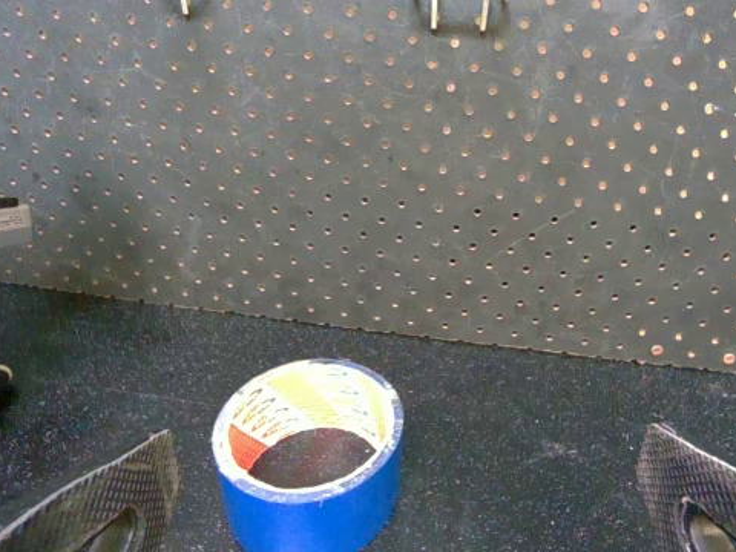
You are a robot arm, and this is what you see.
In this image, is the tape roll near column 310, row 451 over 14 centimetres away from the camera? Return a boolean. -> True
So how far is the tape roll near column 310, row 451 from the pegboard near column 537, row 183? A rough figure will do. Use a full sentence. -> The 3D distance between the tape roll near column 310, row 451 and the pegboard near column 537, row 183 comes to 22 centimetres.
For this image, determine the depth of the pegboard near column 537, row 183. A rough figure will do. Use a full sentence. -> The camera sees the pegboard near column 537, row 183 at a depth of 31 centimetres.
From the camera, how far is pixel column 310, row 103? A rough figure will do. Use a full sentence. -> The camera is separated from pixel column 310, row 103 by 33 centimetres.
